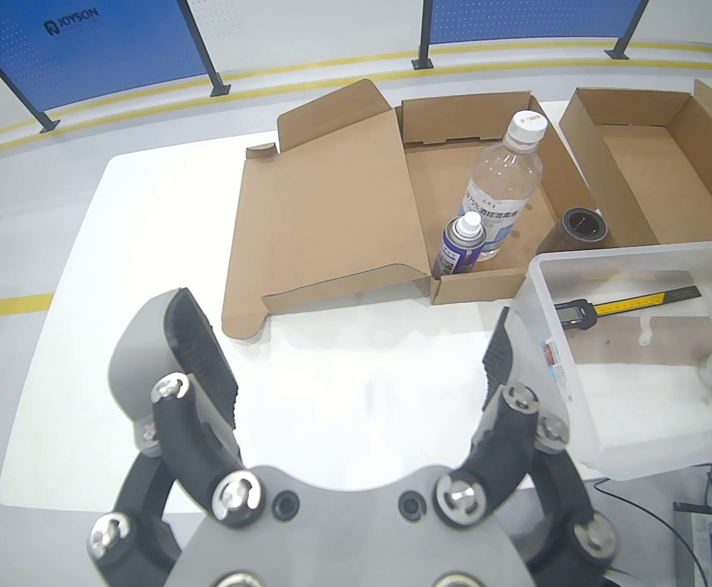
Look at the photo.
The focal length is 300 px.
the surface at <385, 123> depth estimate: 46 centimeters.
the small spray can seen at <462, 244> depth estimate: 31 centimeters.
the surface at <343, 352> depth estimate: 37 centimeters.
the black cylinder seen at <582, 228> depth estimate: 35 centimeters.
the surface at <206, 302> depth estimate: 41 centimeters.
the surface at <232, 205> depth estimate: 49 centimeters.
